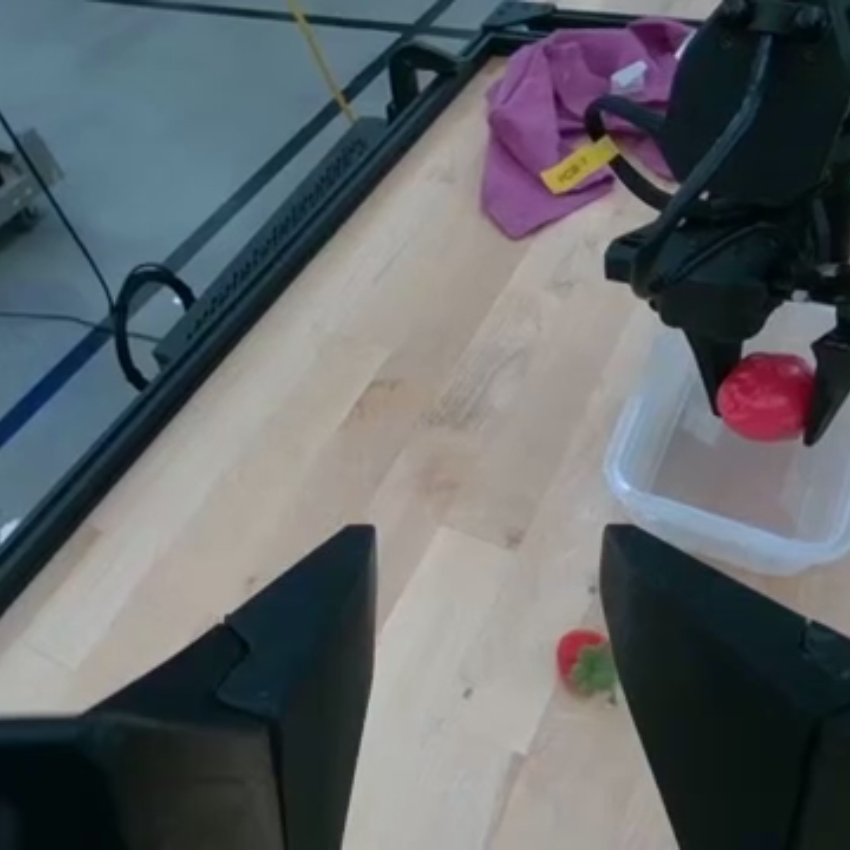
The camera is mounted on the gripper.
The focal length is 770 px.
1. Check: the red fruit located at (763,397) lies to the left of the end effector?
no
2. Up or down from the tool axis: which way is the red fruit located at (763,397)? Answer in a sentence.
It's down in the gripper's frame.
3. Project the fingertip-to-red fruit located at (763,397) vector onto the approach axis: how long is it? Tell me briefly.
Close to 26.7cm.
